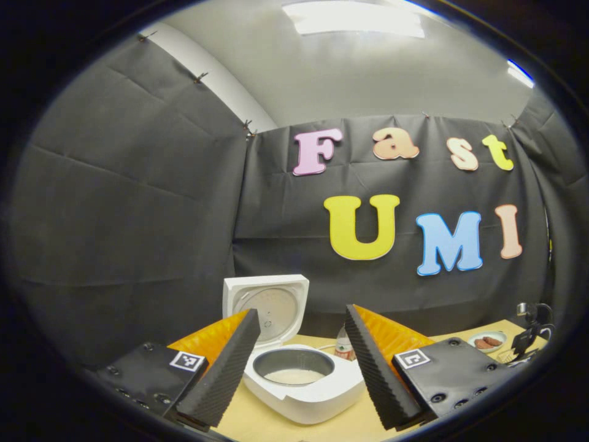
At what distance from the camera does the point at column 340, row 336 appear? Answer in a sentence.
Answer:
Measured from the camera, the point at column 340, row 336 is 23.1 inches away.
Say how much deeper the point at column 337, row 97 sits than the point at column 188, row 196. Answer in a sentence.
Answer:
Behind the point at column 188, row 196, at a greater camera distance, sits the point at column 337, row 97, by 52.5 inches.
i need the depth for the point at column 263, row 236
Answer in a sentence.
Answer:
By my estimate, the point at column 263, row 236 is 40.7 inches from the camera.
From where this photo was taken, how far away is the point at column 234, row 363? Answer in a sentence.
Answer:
The camera's distance to the point at column 234, row 363 comes out to 3.2 inches.
